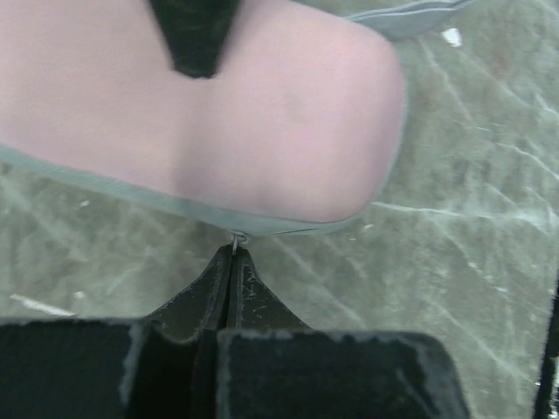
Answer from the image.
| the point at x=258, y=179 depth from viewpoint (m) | 0.111 |
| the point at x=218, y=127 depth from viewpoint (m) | 0.109 |
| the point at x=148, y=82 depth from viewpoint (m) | 0.107 |
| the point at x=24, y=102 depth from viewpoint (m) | 0.101 |
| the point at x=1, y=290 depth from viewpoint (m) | 0.138 |
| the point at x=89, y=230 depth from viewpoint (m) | 0.146 |
